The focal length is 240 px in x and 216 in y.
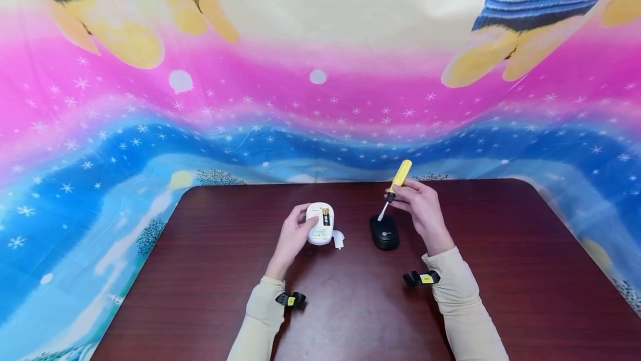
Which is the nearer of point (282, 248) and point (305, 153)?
point (282, 248)

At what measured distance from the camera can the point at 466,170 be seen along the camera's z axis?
0.655m

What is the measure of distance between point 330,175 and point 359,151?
16.8 cm

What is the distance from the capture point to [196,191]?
0.721 meters

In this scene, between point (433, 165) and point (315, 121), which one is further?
point (433, 165)

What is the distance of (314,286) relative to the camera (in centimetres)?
49.8

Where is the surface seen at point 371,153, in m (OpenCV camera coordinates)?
(0.126, -0.068, 0.539)

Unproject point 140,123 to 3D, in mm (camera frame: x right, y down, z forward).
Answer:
(-387, -139, 518)

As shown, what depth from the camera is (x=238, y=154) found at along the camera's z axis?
0.560m

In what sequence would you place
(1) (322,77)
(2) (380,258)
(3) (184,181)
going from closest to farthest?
(1) (322,77) < (2) (380,258) < (3) (184,181)

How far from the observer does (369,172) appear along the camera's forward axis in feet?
2.105

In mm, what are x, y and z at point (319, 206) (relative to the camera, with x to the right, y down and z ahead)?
(5, 61, 501)

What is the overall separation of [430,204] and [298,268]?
31.8 cm

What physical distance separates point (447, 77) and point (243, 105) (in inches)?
14.88

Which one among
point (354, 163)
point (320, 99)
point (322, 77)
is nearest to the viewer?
point (322, 77)

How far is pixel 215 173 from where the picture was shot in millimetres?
678

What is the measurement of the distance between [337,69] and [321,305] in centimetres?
48.2

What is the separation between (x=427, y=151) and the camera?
1.823 ft

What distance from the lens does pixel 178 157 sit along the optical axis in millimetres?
609

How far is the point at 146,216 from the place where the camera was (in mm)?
549

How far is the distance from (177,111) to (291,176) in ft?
1.070

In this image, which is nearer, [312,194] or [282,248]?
[282,248]

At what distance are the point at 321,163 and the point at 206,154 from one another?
0.967ft
